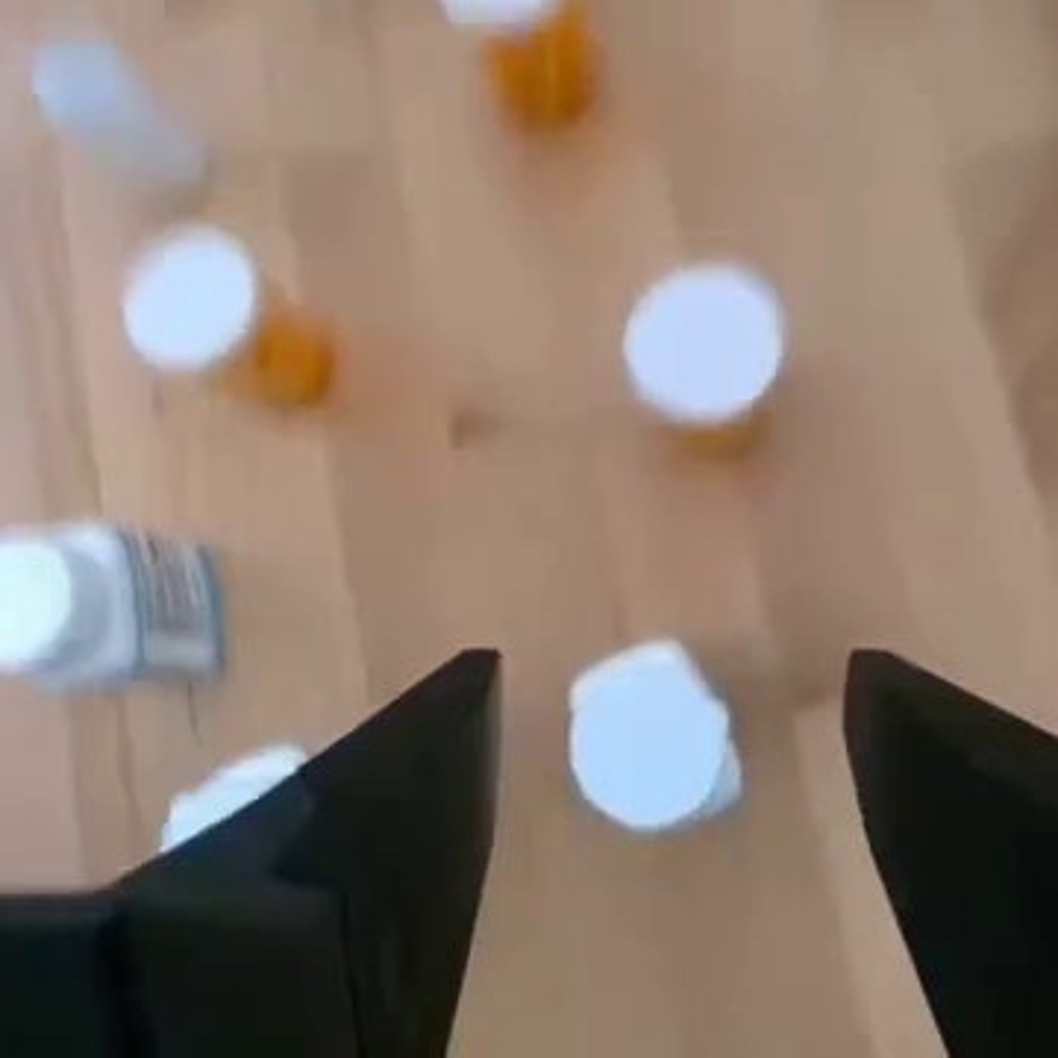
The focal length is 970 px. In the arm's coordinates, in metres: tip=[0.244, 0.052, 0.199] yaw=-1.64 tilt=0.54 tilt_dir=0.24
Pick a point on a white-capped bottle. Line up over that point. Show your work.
White-capped bottle: at (653, 733)
Going straight down, the gripper lands at: (731, 686)
Error right in the picture ≈ -0.016 m
Error up in the picture ≈ -0.010 m
Picture right, in the arm's axes = (cos(yaw), sin(yaw)) = (cos(-1.64), sin(-1.64)) = (-0.069, -0.998)
Picture up, in the arm's axes = (-sin(yaw), cos(yaw)) = (0.998, -0.069)
Move = error right × picture right + error up × picture up = -0.016 × (-0.069, -0.998) + (-0.010) × (0.998, -0.069) = (-0.009, 0.017) m
New position = tip + move = (0.244, 0.052) + (-0.009, 0.017) = (0.235, 0.069) m
Length of the move = √((-0.009)² + 0.017²) = 0.019 m
Lined up to begin with (within 0.02 m)? 0.019 < 0.02, so yes
